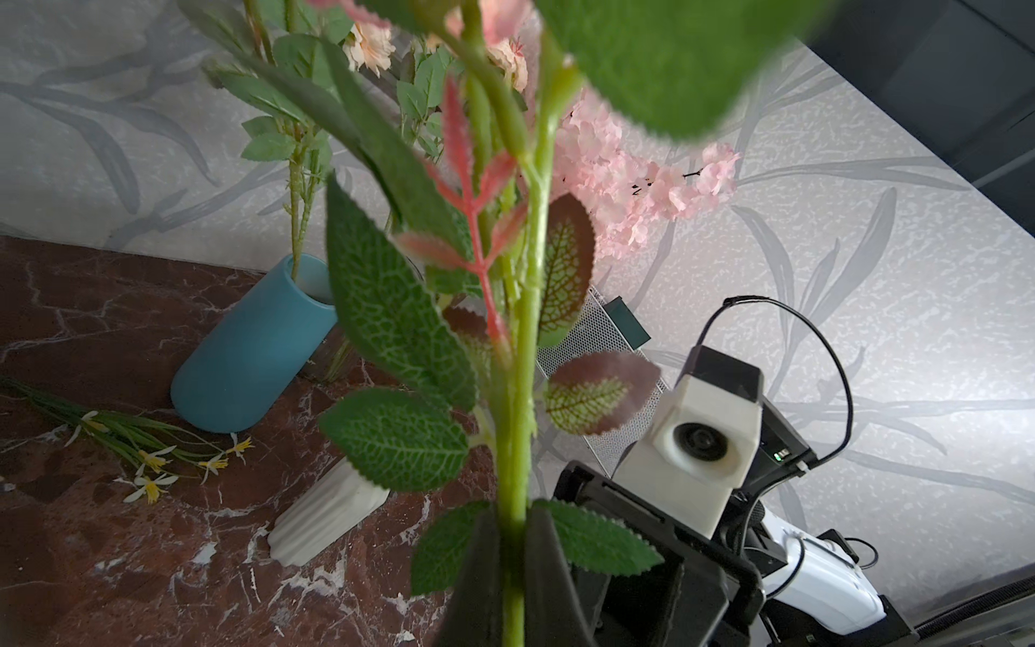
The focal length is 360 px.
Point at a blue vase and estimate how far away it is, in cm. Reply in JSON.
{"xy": [235, 376], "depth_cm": 37.9}
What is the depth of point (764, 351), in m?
0.694
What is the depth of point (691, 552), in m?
0.166
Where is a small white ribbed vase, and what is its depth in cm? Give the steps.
Position in the image: (343, 497)
Endpoints: (303, 495), (341, 535)
Size in pixels = √((341 − 303)² + (535 − 495)²) = 55 px
Real size ≈ 5.6 cm
Depth = focal length × real size ÷ size in pixels = 360 × 5.6 ÷ 55 = 36.7 cm
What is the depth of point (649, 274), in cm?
79.1
